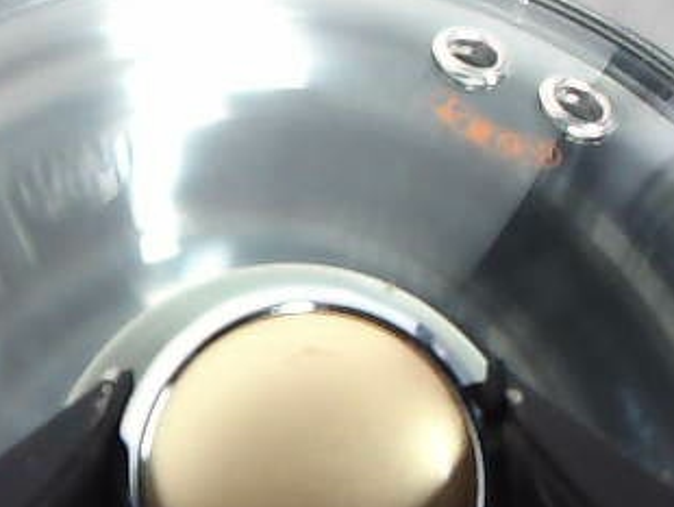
The surface at (161, 334) is how far from the camera? Report lengths in cm. Return JSON.
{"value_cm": 16.1}
For this image, determine the depth of the surface at (655, 336). Report lengths in cm. Return JSON.
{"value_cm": 22.7}
Need depth of the surface at (418, 53) from the camera. Report lengths in cm. Return JSON.
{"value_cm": 23.5}
How far from the surface at (525, 207) is the surface at (207, 33)? Report lengths in cm. Return JSON.
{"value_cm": 8.7}
Is the separation between the surface at (231, 140) and the camera under 20 centimetres? Return JSON.
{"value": false}
Say whether the surface at (279, 351) sits closer to the lens than the surface at (207, 33) does. Return JSON.
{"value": true}
Depth of the surface at (525, 207) from the viewer? Report lengths in cm. Return JSON.
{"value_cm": 23.8}
